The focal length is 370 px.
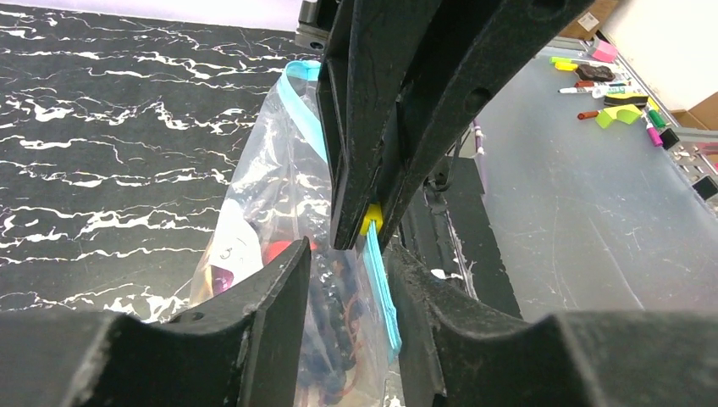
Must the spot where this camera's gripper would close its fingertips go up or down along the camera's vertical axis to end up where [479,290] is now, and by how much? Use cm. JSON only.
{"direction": "down", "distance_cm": 7.4}

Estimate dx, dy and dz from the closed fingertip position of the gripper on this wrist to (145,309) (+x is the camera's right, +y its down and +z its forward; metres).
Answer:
(-0.192, 0.077, 0.190)

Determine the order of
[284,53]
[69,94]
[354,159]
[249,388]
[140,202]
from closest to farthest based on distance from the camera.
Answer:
[249,388], [354,159], [140,202], [69,94], [284,53]

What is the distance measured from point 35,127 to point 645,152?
2.946ft

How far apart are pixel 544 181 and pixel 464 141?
130 millimetres

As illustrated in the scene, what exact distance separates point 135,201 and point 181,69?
0.238 metres

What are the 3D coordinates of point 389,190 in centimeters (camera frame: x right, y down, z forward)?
(1.5, -0.6, 14.2)

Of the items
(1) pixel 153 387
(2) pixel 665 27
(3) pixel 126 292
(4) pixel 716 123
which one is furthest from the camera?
(2) pixel 665 27

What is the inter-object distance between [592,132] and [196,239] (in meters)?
0.642

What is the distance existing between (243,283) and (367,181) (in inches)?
2.29

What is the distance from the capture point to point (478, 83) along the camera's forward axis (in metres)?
0.112

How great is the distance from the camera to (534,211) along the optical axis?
1.616ft

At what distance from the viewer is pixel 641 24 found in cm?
227.1

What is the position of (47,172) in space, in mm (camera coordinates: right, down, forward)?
(-340, -38, 403)

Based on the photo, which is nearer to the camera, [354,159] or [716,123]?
[354,159]

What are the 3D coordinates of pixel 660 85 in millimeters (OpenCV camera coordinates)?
(1837, -726, 2158)

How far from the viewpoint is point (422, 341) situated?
75 mm

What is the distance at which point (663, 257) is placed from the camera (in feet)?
1.594

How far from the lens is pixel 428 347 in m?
0.070

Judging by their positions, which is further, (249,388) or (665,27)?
(665,27)

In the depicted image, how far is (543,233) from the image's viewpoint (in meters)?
0.473

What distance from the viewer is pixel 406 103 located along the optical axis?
141 millimetres

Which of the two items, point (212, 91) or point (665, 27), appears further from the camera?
point (665, 27)

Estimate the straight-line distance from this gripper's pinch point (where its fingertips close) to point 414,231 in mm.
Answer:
302

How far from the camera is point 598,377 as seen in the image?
0.030m

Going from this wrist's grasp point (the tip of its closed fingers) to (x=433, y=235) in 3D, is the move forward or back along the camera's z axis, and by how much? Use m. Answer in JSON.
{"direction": "forward", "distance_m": 0.294}

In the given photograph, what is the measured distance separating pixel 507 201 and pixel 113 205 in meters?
0.480
